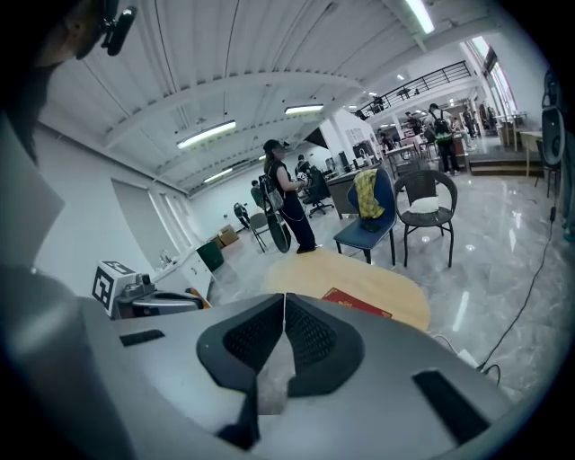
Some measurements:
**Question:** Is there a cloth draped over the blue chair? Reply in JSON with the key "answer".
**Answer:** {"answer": "yes"}

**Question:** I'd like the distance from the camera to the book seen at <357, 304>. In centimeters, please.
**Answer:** Relative to the camera, the book seen at <357, 304> sits at a depth of 42 cm.

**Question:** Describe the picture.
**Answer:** A fisheye view over a gripper's black jaws shows a light wooden table with a red item on it, two chairs, and people in a large white workspace with a shiny floor.

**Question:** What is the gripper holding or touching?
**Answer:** The gripper isn't holding anything; its black jaws are closed and empty.

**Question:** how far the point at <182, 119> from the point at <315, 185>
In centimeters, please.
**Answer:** A string stretched from the point at <182, 119> to the point at <315, 185> would measure 299 cm.

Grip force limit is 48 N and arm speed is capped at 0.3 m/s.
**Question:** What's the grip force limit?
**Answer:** The grip force limit is 48 N.

